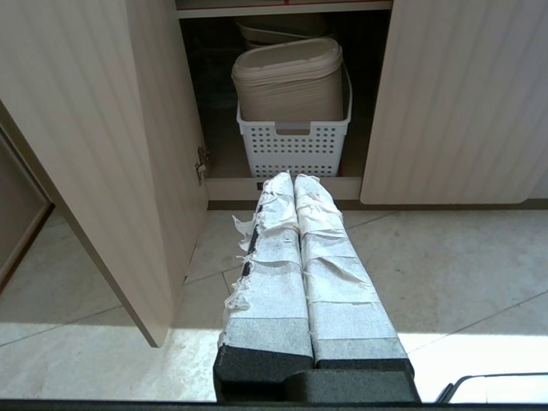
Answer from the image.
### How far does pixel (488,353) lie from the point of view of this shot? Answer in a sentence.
Pixel (488,353) sits about 72.3 cm away.

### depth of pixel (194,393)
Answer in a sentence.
It's 69.3 cm away.

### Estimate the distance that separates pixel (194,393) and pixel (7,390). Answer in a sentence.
I get 38.1 cm.

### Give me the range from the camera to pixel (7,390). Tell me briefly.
Looks like 70.6 cm.

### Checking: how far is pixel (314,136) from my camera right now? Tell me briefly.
Somewhere near 85.4 cm.

